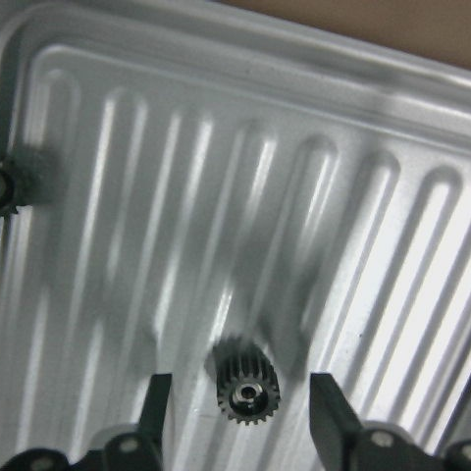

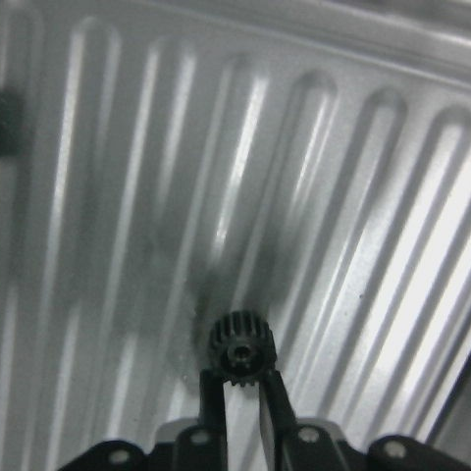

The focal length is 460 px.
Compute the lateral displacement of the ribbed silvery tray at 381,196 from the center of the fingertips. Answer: 4.0 cm to the right
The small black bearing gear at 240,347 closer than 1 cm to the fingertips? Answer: nope
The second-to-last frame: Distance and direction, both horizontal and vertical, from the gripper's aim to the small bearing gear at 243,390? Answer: 0.1 cm to the right, 0.5 cm up
